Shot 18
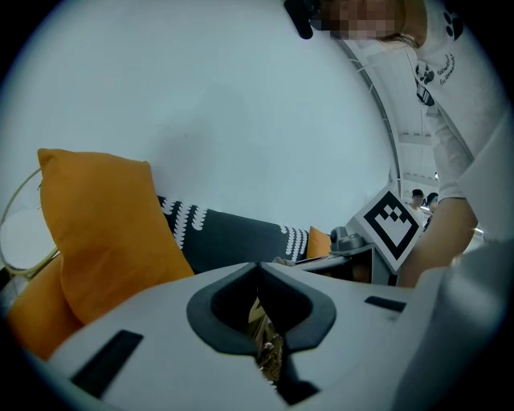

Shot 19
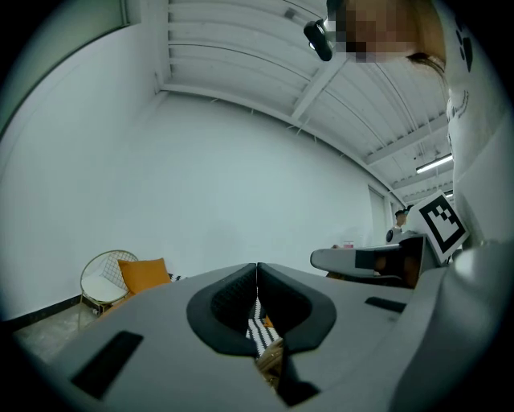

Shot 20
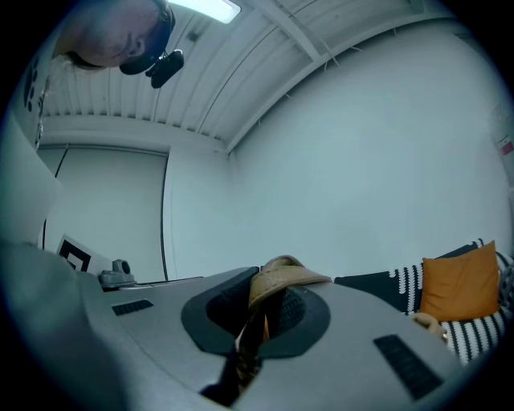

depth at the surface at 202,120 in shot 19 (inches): 51.2
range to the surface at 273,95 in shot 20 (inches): 48.9
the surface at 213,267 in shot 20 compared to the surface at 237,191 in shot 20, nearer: surface at 213,267 in shot 20
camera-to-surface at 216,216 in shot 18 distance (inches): 21.1
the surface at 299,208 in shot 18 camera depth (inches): 31.1
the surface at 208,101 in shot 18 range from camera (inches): 16.8
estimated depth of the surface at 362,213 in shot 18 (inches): 3.7
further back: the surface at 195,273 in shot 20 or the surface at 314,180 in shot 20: surface at 195,273 in shot 20
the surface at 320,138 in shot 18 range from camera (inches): 29.5
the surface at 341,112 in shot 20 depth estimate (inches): 34.3
